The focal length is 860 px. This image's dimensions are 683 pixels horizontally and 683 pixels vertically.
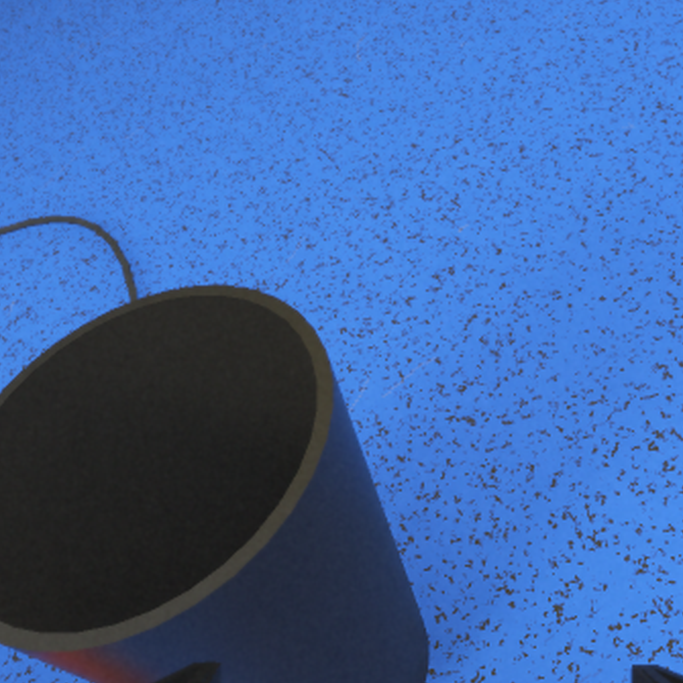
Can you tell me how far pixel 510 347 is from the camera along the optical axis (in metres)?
0.29

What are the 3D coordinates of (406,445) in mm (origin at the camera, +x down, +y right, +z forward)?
(34, 21, 276)

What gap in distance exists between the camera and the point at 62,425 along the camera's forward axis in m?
0.19

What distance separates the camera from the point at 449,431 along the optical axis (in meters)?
0.27

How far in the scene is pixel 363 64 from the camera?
44.8 centimetres

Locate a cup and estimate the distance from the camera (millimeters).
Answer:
[168, 500], 216 millimeters

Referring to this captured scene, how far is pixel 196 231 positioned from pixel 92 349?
0.21 metres

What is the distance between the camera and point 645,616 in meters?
0.21

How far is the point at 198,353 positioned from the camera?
196 millimetres

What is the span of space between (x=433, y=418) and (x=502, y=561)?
0.06 m

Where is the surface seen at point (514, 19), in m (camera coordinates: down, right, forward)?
(-0.158, 0.085, 0.428)

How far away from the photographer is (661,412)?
0.825 ft

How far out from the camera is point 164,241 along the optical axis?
401 mm
